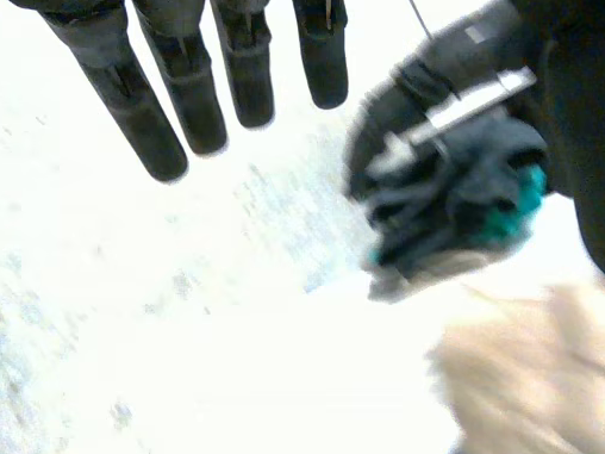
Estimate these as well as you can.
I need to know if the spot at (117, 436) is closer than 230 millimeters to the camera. No.
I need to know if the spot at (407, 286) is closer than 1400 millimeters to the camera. Yes.
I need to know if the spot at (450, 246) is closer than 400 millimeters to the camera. No.
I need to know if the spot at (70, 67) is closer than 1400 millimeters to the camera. Yes.
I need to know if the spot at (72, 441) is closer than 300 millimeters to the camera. No.
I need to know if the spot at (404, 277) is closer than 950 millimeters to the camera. Yes.
